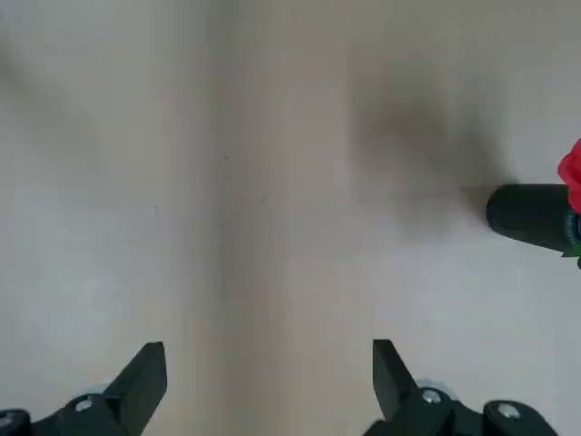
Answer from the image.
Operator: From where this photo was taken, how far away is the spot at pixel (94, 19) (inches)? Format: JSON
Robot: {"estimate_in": 23.6}
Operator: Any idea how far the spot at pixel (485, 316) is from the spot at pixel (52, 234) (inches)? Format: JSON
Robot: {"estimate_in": 32.1}
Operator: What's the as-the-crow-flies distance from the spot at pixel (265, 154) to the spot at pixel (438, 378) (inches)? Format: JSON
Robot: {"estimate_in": 21.1}
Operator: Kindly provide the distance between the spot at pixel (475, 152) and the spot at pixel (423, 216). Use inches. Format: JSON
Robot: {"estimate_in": 5.8}
